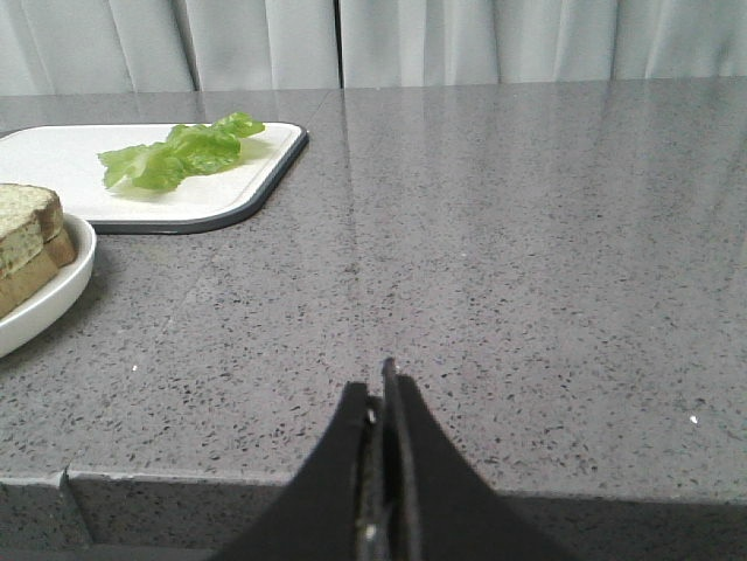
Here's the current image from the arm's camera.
[request] Still short of the bread near (37, 246) after the jaws advance 30cm straight ahead? Yes or no?
[reply] no
[request] Horizontally speaking, is the bread near (37, 246) right of the tool tip? Yes or no?
[reply] no
